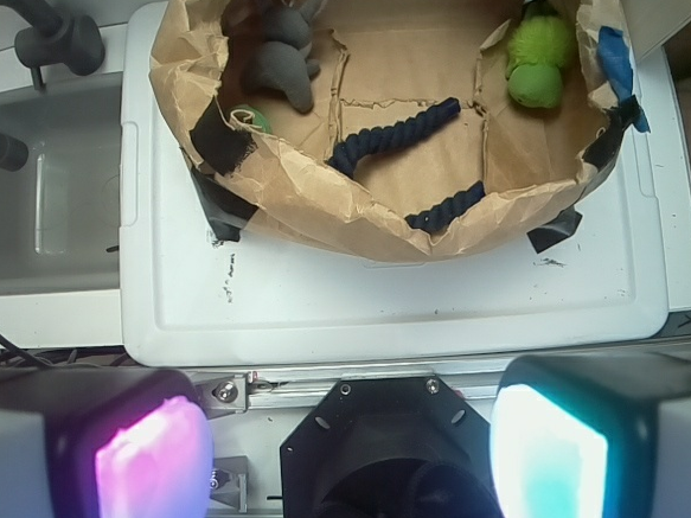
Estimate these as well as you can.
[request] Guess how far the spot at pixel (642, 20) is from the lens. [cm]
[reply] 28.0 cm
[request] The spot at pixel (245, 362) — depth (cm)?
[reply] 29.0 cm
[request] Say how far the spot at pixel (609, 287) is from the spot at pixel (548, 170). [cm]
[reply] 10.1 cm
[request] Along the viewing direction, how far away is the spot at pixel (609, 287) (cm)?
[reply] 29.1 cm
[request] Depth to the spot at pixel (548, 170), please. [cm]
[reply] 29.4 cm
